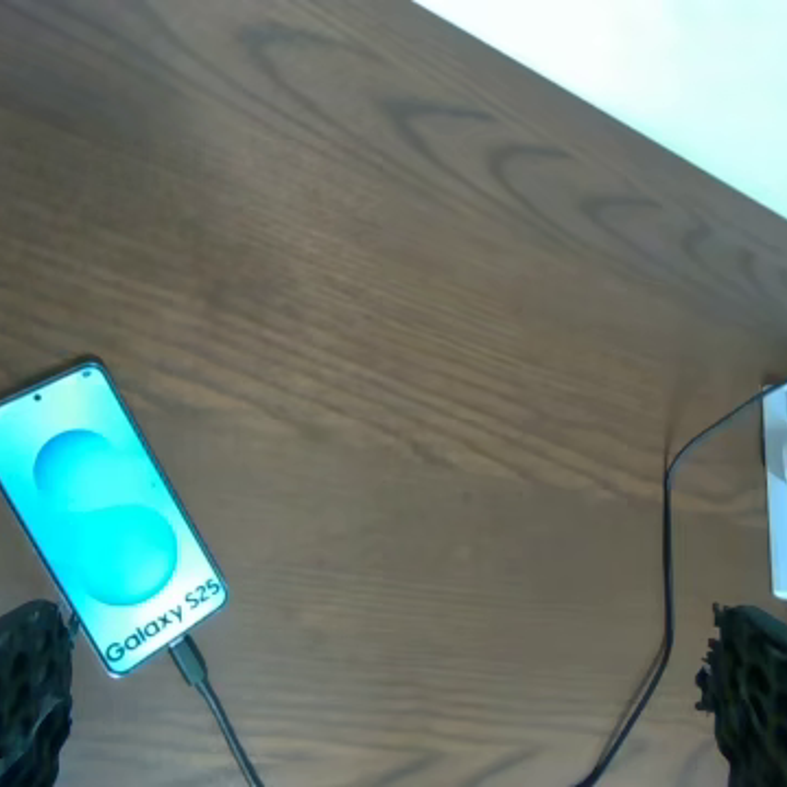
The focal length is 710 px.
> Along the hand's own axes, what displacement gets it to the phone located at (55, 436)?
left: 16.3 cm; down: 9.9 cm; forward: 23.1 cm
